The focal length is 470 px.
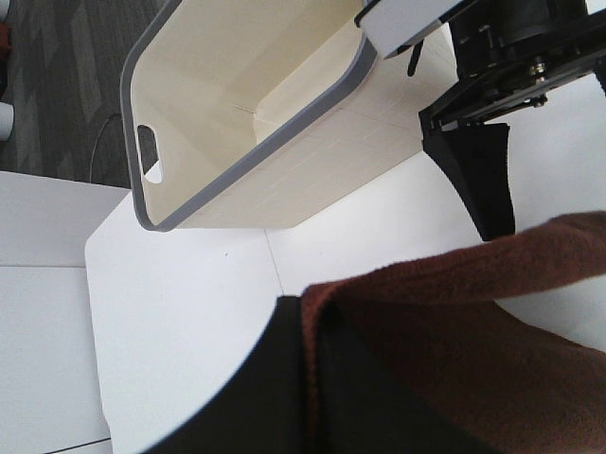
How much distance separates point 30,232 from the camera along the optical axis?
1.139 m

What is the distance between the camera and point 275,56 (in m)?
0.649

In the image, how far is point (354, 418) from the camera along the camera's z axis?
6.7 centimetres

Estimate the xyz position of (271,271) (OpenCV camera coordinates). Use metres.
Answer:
(-0.043, 0.095, 0.674)

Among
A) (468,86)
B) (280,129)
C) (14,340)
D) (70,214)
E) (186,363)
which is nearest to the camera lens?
(468,86)

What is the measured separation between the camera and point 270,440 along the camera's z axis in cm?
6.1

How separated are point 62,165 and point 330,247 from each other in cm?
324.1

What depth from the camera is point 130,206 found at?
990 mm

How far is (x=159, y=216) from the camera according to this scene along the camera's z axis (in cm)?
54.8

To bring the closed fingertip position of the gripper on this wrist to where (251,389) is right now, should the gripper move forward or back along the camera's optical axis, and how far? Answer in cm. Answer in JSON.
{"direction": "back", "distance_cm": 4.5}

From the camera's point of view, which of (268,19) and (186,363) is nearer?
(268,19)

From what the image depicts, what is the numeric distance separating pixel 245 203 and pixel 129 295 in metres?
0.555

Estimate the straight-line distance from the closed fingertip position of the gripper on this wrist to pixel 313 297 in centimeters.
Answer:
1.4

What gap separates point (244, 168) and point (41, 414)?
78.3 cm

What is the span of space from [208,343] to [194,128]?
1.139 feet

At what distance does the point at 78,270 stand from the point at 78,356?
0.208 metres

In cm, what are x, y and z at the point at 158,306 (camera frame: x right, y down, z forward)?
(-26.5, 18.7, 87.1)

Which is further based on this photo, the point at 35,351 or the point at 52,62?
the point at 52,62

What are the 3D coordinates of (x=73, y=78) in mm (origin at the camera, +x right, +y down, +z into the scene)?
(-1608, -908, 3330)

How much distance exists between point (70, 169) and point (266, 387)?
351.1cm

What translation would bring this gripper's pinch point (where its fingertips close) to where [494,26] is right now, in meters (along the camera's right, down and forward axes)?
(0.092, -0.117, 0.103)

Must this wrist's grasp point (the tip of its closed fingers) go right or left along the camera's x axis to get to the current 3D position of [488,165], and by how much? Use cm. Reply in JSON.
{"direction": "right", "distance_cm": 11.0}

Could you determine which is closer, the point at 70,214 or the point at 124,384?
the point at 124,384

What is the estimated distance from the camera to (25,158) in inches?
153.65

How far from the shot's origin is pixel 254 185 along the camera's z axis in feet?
1.550

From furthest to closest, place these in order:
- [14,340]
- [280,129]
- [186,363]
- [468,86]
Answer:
[14,340] > [186,363] > [280,129] > [468,86]

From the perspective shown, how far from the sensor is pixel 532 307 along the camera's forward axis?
0.432m
